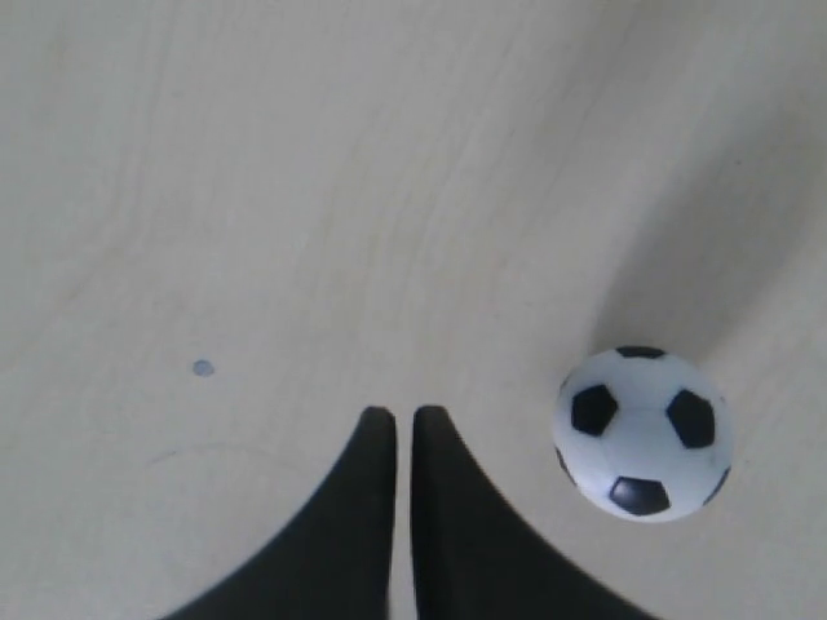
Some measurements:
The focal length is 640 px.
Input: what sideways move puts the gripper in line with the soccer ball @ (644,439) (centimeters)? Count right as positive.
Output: +4.4
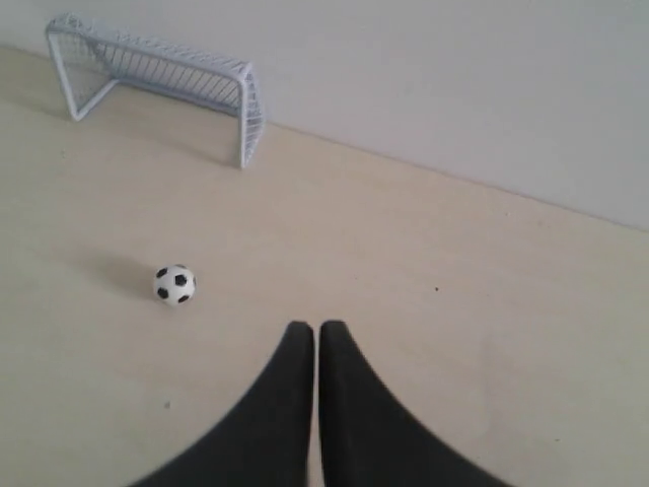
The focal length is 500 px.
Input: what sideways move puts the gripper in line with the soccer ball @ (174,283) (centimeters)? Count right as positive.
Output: -12.0
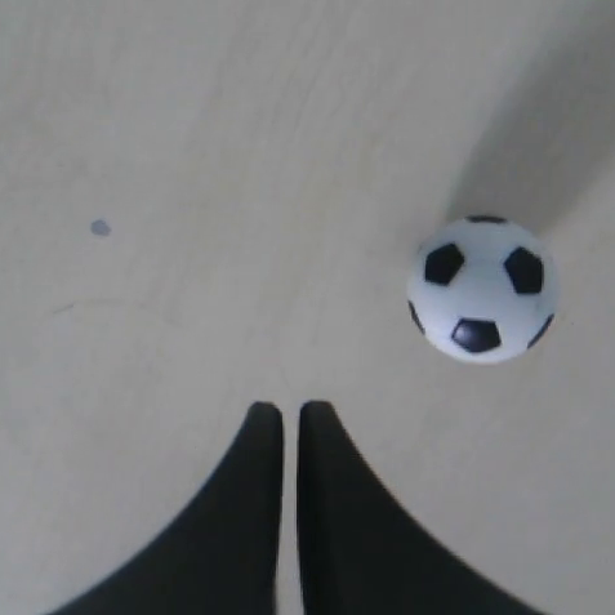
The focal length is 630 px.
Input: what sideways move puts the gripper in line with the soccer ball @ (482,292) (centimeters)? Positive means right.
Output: +4.2
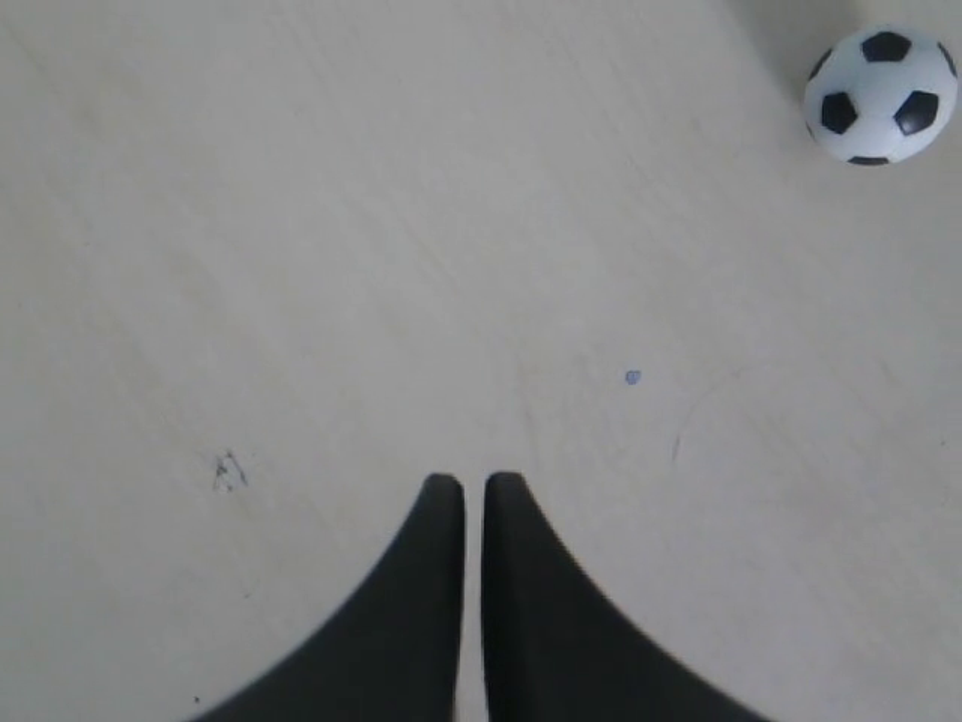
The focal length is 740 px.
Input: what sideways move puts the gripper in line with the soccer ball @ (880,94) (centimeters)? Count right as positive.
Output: +9.9
